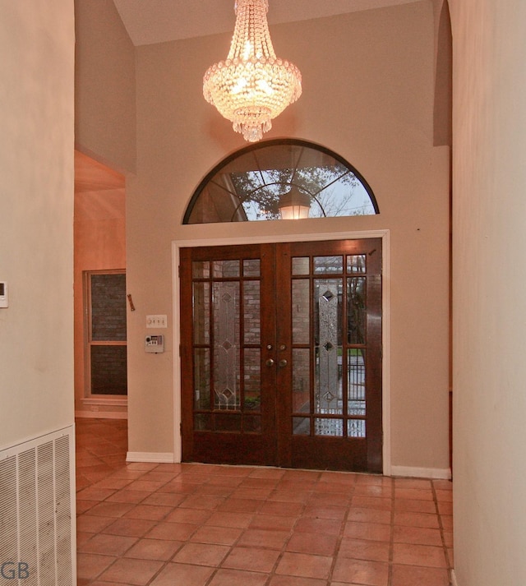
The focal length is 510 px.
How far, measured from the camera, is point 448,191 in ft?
14.7

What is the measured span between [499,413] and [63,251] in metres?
2.15

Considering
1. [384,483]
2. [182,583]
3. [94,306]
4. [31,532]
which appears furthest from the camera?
[94,306]

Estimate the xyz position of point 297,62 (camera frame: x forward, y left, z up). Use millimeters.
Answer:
(4785, -328, 2159)

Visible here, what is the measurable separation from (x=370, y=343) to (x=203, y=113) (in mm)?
2741

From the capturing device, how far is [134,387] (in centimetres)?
514

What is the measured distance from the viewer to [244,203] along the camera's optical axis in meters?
4.97

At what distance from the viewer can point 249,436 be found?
16.0 feet

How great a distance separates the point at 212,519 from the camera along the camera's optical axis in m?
3.69

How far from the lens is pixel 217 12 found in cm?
473

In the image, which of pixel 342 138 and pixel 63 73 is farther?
pixel 342 138

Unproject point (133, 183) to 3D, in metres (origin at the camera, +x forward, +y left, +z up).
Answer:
(5.16, 1.31, 1.10)

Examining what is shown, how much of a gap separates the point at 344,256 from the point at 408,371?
1.18 m

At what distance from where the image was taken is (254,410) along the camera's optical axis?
16.0ft

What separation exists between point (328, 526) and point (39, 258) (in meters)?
2.59

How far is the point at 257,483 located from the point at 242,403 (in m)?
0.77

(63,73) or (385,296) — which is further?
(385,296)

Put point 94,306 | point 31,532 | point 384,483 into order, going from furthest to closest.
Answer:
point 94,306 > point 384,483 > point 31,532

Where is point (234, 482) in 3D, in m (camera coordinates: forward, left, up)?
(4.45, 0.25, -1.65)

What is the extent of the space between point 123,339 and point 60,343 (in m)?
4.78

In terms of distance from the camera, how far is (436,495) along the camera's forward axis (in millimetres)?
4090

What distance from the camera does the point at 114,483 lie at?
4.50 metres
